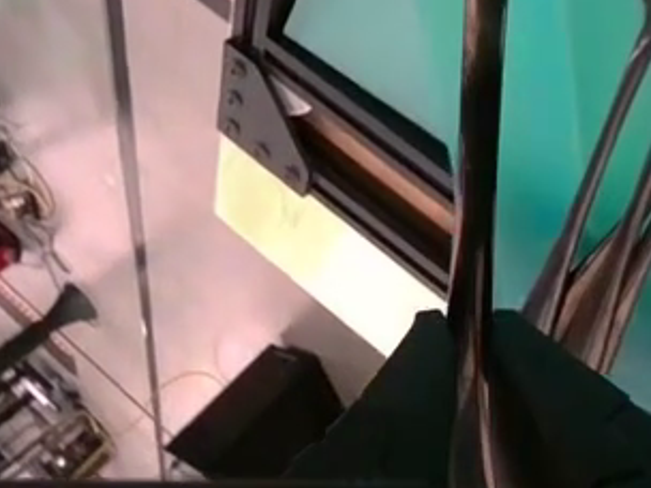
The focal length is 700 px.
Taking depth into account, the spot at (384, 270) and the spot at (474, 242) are 0.3 metres apart.
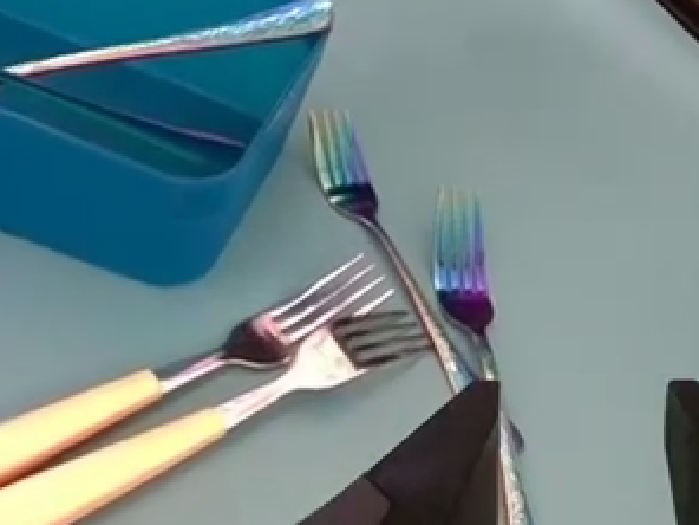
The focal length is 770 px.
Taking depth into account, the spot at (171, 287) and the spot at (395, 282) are 0.1 metres apart.
